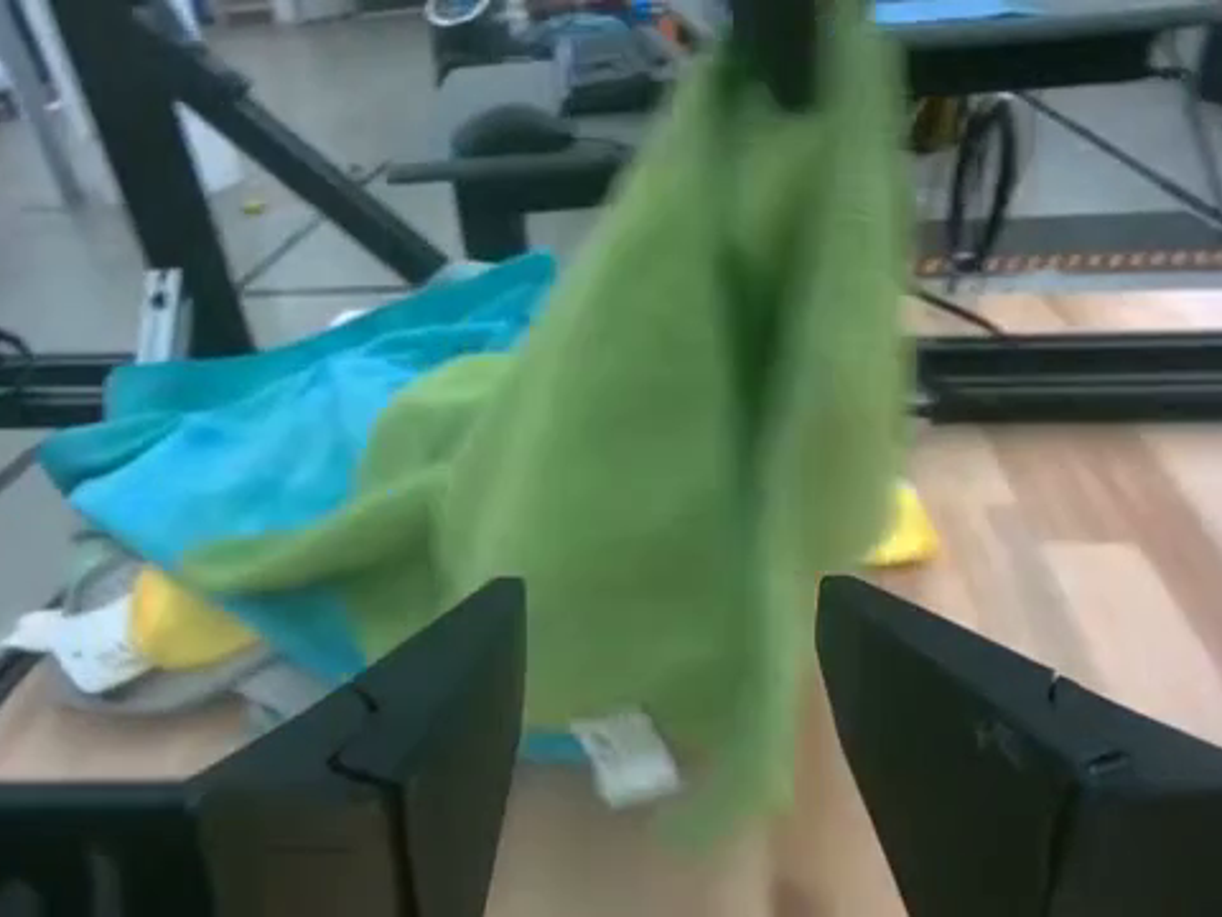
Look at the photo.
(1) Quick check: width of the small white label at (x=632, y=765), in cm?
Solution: I'd say 2.0 centimeters.
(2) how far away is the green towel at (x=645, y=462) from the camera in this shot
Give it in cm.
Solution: The depth is 18.0 centimeters.
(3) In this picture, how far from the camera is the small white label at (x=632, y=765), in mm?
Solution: Approximately 220 millimeters.
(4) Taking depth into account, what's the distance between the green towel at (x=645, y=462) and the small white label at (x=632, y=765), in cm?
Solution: Straight line: 9.0 centimeters.
